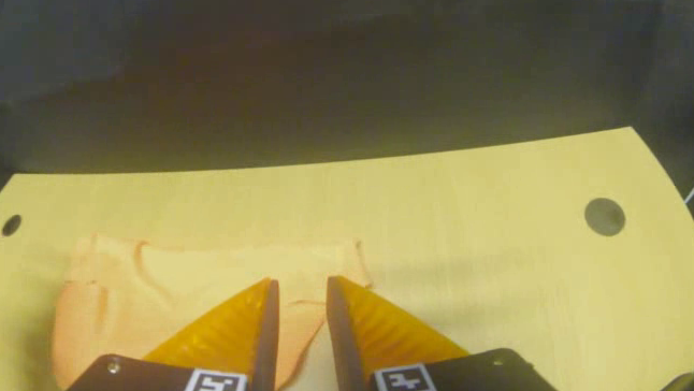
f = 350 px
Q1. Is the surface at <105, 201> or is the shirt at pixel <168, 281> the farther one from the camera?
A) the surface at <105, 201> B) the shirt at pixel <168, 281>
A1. A

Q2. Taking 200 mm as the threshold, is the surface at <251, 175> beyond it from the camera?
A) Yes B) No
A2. A

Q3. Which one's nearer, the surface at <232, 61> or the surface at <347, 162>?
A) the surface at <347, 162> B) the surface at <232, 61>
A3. B

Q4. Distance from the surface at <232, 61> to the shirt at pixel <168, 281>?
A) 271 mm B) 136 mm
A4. A

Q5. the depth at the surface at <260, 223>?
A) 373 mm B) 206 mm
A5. A

